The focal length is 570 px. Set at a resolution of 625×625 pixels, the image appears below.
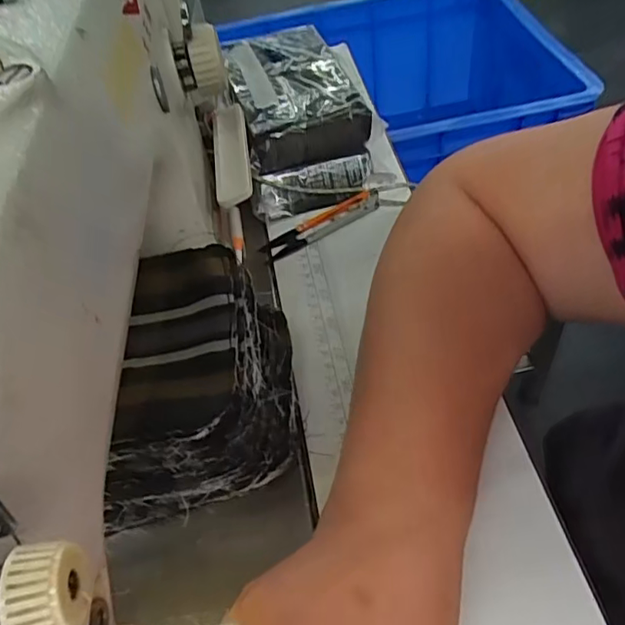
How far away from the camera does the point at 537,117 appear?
23.71 inches

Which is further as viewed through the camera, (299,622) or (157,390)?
(157,390)

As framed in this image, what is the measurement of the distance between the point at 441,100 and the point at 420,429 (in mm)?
740

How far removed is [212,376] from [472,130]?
1.435 feet

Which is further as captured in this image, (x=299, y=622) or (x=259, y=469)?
(x=259, y=469)

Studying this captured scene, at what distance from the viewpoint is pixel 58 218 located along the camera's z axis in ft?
0.563

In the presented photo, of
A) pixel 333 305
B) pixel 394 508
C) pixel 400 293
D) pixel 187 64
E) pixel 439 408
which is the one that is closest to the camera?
pixel 394 508

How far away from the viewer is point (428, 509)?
0.791 ft

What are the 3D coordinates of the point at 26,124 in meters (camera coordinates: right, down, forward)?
(-0.084, -0.055, 0.169)

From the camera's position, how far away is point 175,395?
0.269 metres

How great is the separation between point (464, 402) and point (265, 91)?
0.938 feet

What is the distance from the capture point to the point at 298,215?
1.449ft

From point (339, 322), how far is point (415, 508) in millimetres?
161

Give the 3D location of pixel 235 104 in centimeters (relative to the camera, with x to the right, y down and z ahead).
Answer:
(-5.8, -15.5, 42.8)

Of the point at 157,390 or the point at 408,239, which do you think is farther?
the point at 408,239

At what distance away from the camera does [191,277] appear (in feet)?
1.018

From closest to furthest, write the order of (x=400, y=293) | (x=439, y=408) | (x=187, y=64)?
(x=439, y=408) < (x=400, y=293) < (x=187, y=64)

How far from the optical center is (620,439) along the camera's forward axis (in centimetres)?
45.1

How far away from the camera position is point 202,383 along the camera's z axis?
27.0 centimetres

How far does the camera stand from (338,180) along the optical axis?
1.439 feet

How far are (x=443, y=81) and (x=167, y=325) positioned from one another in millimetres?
704

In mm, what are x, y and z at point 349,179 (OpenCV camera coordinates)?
(29, -102, 441)

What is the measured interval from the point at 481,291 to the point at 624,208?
0.074 m
